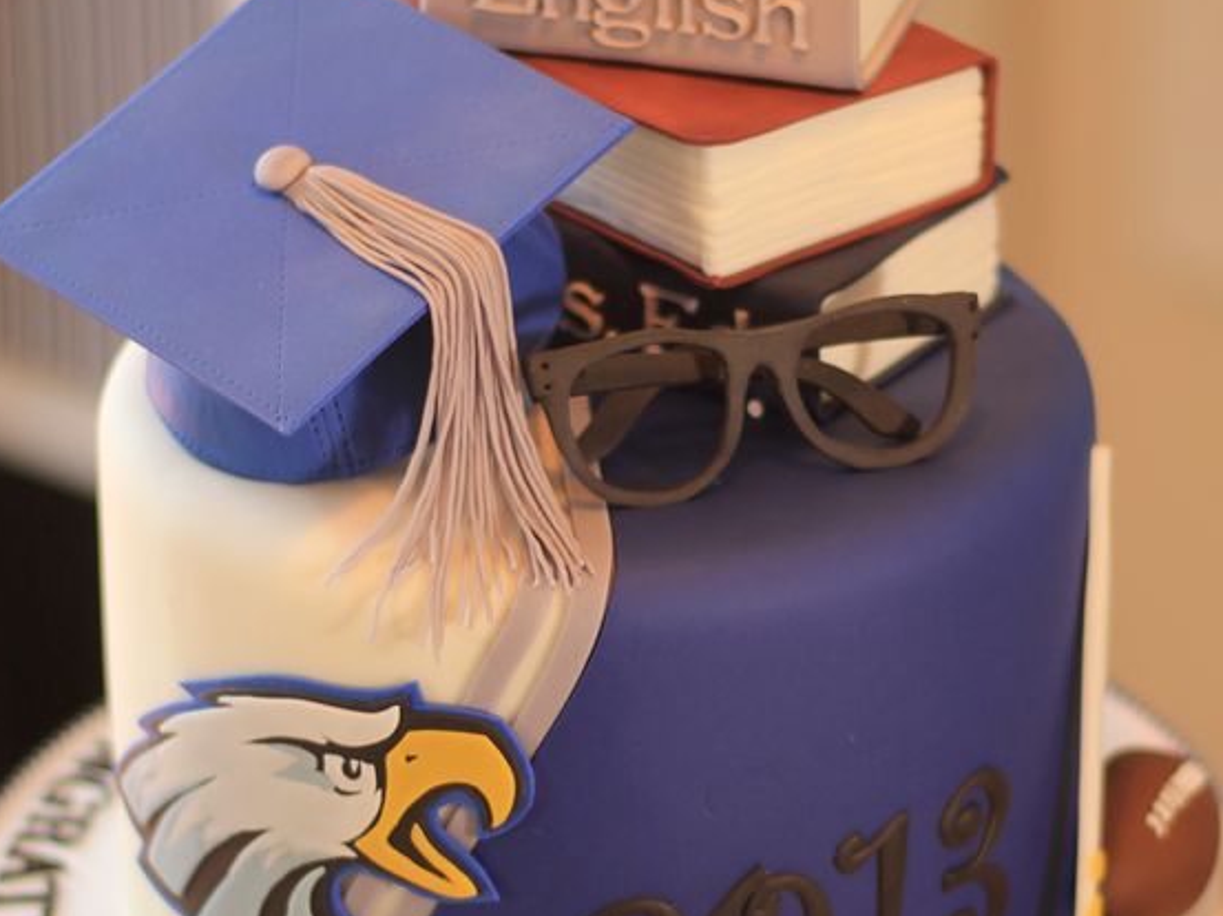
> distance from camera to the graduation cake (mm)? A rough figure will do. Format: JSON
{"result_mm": 1095}
